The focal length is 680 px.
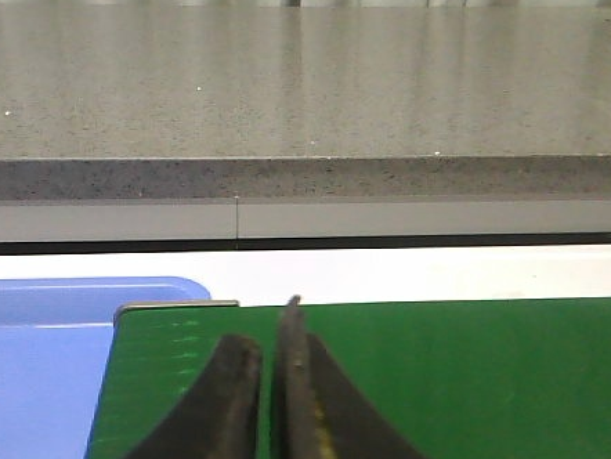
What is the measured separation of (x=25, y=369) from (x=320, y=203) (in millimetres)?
283

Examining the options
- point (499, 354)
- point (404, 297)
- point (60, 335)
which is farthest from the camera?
point (404, 297)

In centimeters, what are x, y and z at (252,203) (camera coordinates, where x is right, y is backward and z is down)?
(-4.8, -61.4, -2.3)

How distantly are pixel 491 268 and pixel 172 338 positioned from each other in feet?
1.071

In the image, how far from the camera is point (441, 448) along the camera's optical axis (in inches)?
13.48

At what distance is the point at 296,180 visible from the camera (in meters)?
0.600

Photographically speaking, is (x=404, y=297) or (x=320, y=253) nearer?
(x=404, y=297)

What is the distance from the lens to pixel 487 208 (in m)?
0.631

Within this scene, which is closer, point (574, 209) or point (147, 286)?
point (147, 286)

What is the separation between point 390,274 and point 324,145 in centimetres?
13.0

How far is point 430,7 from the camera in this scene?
3.751 feet

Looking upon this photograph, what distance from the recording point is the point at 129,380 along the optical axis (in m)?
0.376

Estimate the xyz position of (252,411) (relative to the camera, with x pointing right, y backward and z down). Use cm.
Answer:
(-0.8, -9.7, 2.6)

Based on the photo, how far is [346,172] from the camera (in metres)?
0.599

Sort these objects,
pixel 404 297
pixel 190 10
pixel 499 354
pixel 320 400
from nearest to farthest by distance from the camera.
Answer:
pixel 320 400 < pixel 499 354 < pixel 404 297 < pixel 190 10

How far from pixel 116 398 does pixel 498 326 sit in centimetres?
23.2

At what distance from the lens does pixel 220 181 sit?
1.951 ft

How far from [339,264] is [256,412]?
1.704 feet

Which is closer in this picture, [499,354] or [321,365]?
[321,365]

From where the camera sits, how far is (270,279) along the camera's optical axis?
0.598 metres

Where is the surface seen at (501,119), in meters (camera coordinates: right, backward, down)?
(0.194, -0.686, -0.109)

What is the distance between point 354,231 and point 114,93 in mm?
314

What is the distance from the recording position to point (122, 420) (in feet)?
1.148
